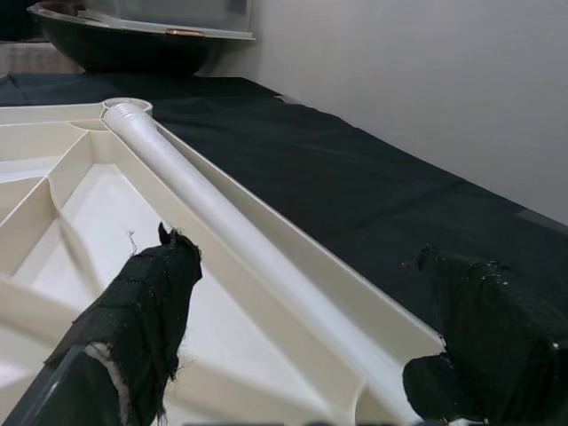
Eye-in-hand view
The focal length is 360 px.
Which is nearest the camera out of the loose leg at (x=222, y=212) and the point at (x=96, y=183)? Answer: the loose leg at (x=222, y=212)
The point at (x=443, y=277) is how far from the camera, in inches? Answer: 3.6 inches
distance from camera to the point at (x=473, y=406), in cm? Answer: 7.6 centimeters
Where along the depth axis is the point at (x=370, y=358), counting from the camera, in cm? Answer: 17.6 centimeters
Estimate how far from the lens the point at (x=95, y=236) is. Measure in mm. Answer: 252 millimeters
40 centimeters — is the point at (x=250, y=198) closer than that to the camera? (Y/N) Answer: Y
